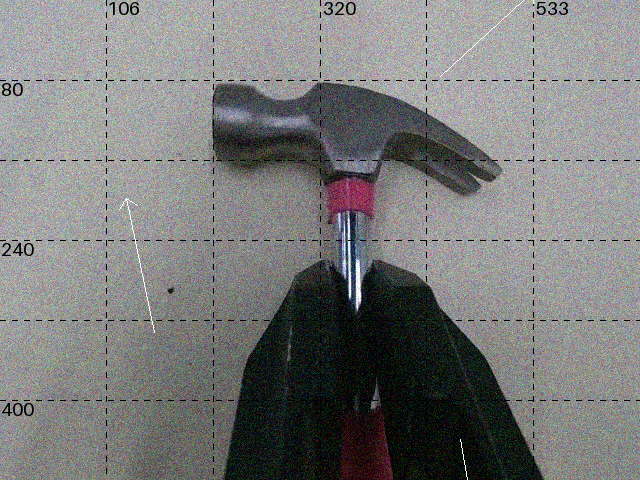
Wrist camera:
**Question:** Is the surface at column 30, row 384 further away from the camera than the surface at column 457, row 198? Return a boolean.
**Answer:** false

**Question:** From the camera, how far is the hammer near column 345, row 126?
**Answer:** The hammer near column 345, row 126 is at a depth of 10.0 cm.

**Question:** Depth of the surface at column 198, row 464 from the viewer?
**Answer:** In this image, the depth of the surface at column 198, row 464 is roughly 8.7 cm.

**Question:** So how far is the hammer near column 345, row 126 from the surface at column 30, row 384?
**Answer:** From the hammer near column 345, row 126 to the surface at column 30, row 384 it is 9.7 cm.

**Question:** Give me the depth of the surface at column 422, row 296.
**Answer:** From where the picture was taken, the surface at column 422, row 296 is about 7.4 cm away.

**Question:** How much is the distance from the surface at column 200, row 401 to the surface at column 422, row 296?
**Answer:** The straight-line distance between the surface at column 200, row 401 and the surface at column 422, row 296 is 5.7 cm.

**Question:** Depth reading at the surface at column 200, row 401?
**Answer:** The image puts the surface at column 200, row 401 at a depth of 9.1 cm.

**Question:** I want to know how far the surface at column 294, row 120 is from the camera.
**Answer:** In camera coordinates, the surface at column 294, row 120 has a depth of 9.9 cm.

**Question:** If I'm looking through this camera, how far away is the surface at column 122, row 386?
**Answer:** From the viewpoint of this photo, the surface at column 122, row 386 is 9.1 cm away.

